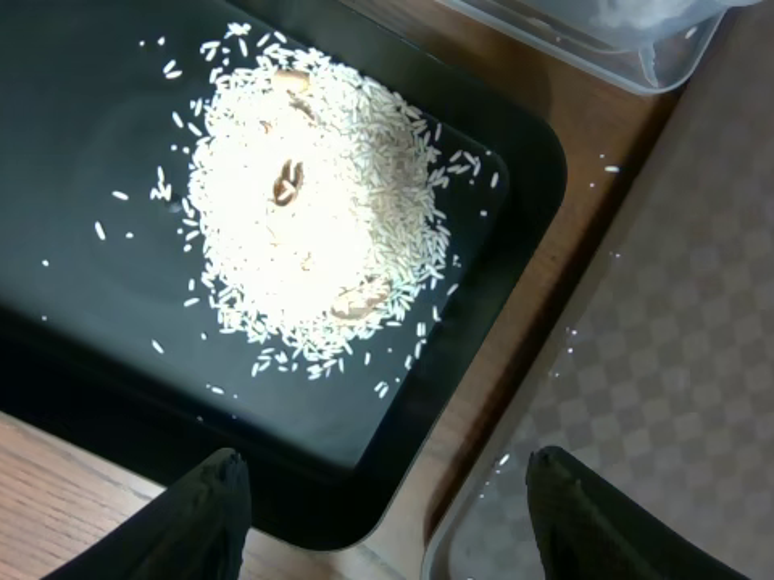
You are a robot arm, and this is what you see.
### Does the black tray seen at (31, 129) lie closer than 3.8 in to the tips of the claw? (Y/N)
N

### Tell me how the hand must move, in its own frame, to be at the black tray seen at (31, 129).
5.7 in to the left, then 1.5 in up, then 5.9 in forward

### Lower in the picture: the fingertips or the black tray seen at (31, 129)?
the fingertips

